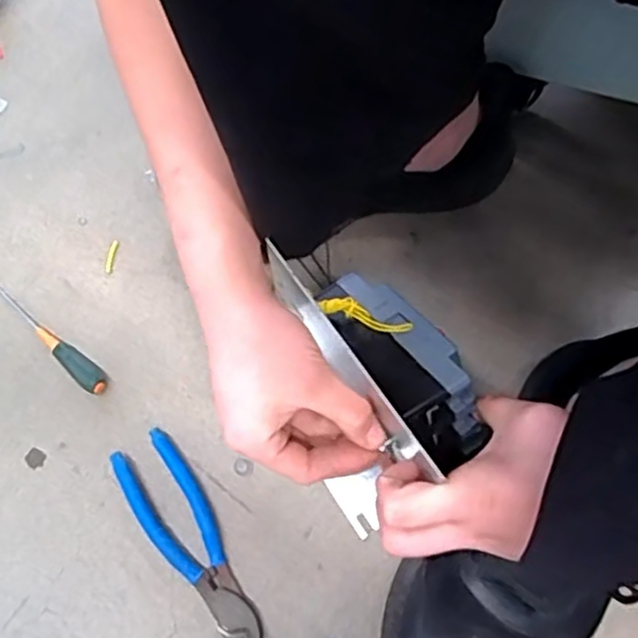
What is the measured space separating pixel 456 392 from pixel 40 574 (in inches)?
12.48

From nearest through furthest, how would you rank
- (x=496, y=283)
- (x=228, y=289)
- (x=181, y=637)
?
(x=228, y=289), (x=181, y=637), (x=496, y=283)

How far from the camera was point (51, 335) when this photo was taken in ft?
1.750

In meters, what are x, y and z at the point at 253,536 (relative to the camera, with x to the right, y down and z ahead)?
(-0.050, 0.159, 0.497)

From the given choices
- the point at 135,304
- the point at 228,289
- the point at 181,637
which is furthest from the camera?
the point at 135,304

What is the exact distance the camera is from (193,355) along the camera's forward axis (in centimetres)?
54.9

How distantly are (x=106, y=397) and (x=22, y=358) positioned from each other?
0.261 ft

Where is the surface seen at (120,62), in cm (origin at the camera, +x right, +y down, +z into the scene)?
(-12.2, -15.8, 39.8)

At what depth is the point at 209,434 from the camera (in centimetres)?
52.6

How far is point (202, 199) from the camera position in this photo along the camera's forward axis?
0.398 meters

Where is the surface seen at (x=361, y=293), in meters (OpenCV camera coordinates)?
(0.027, -0.019, 0.496)

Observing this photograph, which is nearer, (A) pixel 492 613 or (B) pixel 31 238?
(A) pixel 492 613

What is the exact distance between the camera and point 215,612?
467 millimetres

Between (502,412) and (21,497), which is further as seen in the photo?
(21,497)

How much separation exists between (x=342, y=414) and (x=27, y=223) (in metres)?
0.355

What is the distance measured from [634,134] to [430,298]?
0.875ft

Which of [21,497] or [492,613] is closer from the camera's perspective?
[492,613]

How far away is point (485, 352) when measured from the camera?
0.581 metres

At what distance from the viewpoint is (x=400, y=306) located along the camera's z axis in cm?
48.2

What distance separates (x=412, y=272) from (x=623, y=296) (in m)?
0.182

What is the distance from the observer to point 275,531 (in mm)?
501

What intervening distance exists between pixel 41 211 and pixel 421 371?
0.371 metres

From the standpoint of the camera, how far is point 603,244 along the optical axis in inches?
25.74
